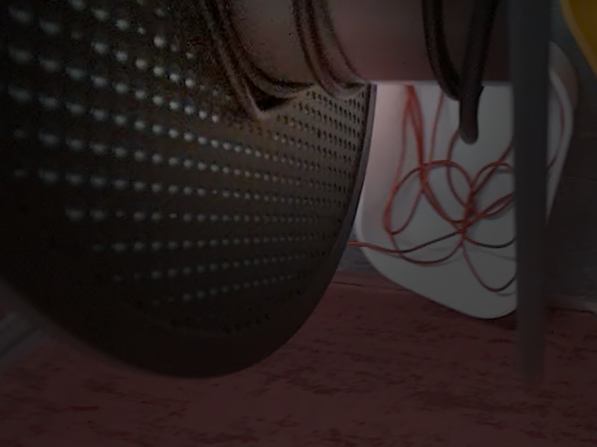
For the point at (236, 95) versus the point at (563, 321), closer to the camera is the point at (236, 95).
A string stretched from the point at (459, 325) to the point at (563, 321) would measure 0.11 m.
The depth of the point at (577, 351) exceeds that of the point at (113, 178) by 0.42 m.
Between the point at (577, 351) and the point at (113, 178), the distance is 0.52 m.
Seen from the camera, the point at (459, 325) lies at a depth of 0.62 m.
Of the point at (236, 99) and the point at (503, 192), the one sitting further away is the point at (503, 192).
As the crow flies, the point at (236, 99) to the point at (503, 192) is 0.44 m.
